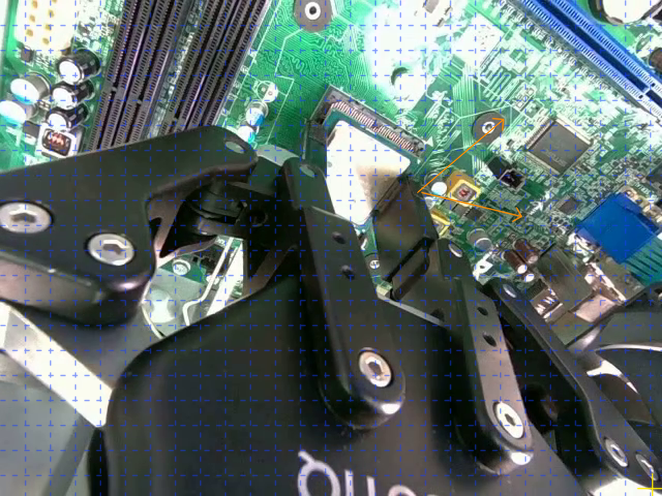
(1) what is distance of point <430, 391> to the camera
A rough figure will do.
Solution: 0.08 metres
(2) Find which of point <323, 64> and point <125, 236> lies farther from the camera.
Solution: Point <323, 64>
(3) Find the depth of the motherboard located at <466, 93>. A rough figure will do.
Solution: 0.14 metres
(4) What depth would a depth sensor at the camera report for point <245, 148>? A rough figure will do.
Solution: 0.11 metres
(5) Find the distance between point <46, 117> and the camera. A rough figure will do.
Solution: 0.13 metres
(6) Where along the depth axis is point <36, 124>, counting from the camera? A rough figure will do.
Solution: 0.14 metres
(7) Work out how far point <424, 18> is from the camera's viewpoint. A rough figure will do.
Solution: 0.13 metres
